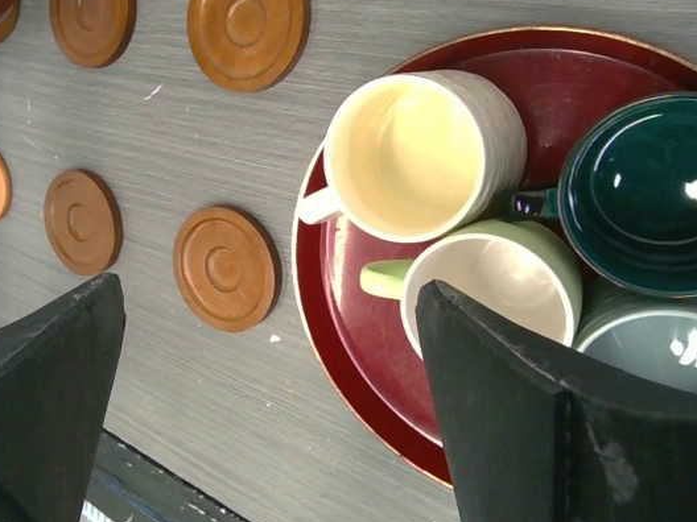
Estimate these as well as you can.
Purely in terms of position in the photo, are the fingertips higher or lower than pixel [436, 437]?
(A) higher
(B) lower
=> A
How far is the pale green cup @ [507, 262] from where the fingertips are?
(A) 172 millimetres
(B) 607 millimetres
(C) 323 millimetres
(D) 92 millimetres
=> A
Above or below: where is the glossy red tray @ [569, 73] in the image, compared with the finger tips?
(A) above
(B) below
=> A
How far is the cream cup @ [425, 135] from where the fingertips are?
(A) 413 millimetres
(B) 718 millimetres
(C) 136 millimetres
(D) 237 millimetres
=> D
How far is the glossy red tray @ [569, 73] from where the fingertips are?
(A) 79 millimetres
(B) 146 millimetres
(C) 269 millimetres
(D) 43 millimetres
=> C
